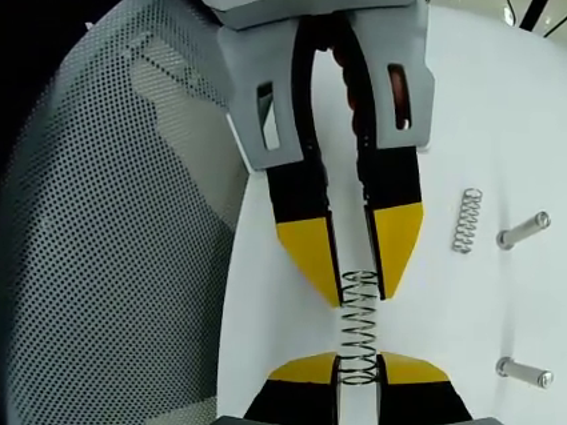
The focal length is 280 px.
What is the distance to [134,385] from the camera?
0.542 ft

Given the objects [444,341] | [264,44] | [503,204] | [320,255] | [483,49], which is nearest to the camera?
[264,44]

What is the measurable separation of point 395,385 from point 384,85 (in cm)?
10.5

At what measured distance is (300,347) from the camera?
0.188 m

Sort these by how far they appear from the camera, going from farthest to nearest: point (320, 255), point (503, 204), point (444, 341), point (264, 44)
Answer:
point (503, 204)
point (444, 341)
point (320, 255)
point (264, 44)

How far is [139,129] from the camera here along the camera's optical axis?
186 millimetres

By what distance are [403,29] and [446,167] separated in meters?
0.161

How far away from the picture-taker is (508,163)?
195 mm

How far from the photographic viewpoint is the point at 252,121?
0.106 metres

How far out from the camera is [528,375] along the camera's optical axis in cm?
10.4

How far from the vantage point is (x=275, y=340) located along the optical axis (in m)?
0.195

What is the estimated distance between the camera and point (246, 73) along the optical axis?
9.8 centimetres

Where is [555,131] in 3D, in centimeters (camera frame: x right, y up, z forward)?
(28.5, 10.0, 19.1)

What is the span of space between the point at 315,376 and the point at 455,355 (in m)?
0.141

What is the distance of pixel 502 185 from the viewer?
0.622 feet

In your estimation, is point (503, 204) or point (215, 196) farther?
point (215, 196)

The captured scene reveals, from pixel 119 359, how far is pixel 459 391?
0.251 m

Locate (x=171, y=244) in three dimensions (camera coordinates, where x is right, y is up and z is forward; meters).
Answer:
(-0.091, -0.023, 0.214)

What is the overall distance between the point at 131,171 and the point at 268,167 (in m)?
0.130

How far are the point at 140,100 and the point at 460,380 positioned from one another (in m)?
0.314

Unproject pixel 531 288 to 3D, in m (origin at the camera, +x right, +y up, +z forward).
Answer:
(0.194, -0.059, 0.154)

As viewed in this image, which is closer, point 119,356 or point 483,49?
point 119,356
